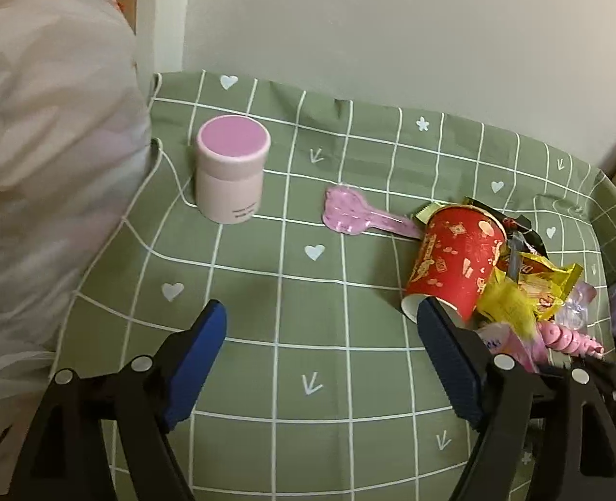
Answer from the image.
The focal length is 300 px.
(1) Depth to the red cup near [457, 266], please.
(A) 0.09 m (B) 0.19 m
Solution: (B) 0.19 m
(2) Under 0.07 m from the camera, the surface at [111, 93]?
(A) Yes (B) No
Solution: (B) No
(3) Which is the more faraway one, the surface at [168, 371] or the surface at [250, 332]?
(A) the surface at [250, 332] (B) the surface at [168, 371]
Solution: (A) the surface at [250, 332]
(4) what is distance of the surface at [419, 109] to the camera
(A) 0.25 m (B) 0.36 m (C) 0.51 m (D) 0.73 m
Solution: (A) 0.25 m
